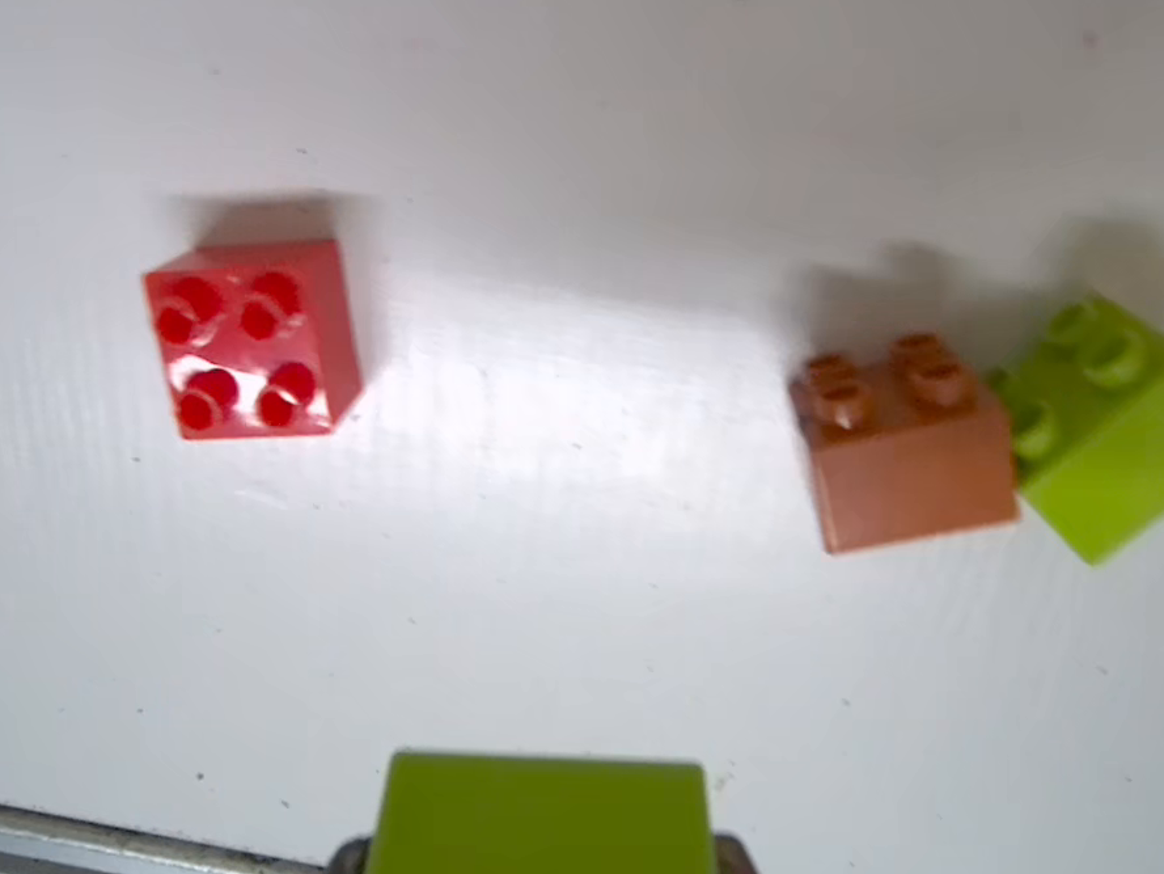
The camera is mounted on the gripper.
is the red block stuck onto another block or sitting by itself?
it's sitting by itself on the white surface.
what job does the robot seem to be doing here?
it looks like it's picking up or moving toy building blocks.
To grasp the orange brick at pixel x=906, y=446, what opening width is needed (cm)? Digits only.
3.1
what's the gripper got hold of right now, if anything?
a green block
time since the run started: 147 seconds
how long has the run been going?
147 seconds
